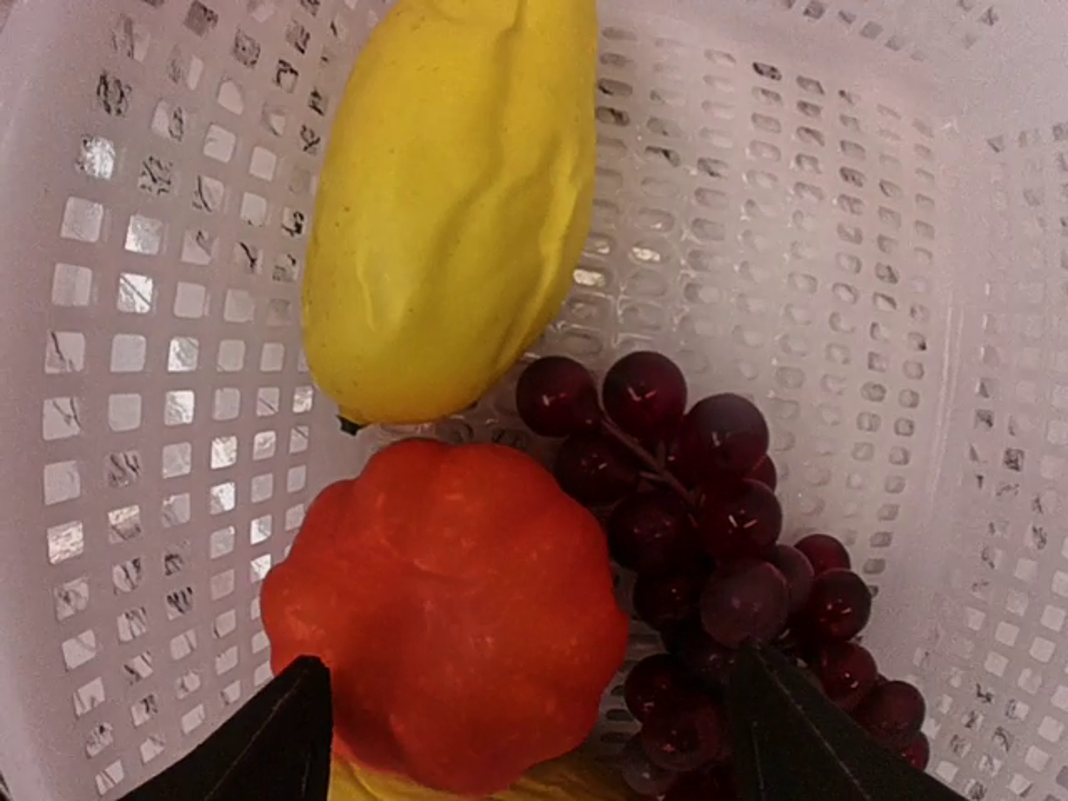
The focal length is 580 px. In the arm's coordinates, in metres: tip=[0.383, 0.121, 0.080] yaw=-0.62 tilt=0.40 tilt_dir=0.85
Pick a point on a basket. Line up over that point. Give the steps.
Basket: at (831, 209)
Spot straight below the gripper: (526, 686)
Error right in the image ≈ 0.101 m
Error up in the image ≈ 0.105 m
Image right, in the arm's axes = (cos(yaw), sin(yaw)) = (cos(-0.62), sin(-0.62)) = (0.814, -0.581)
Image up, in the arm's axes = (-sin(yaw), cos(yaw)) = (0.581, 0.814)
Move = error right * image right + error up * image up = 0.101 * (0.814, -0.581) + 0.105 * (0.581, 0.814) = (0.143, 0.027) m
Target = tip + move = (0.383, 0.121) + (0.143, 0.027) = (0.526, 0.148) m
Distance to move = sqrt(0.143^2 + 0.027^2) = 0.146 m
Already lined up (within 0.02 m)? 0.146 >= 0.02, so no
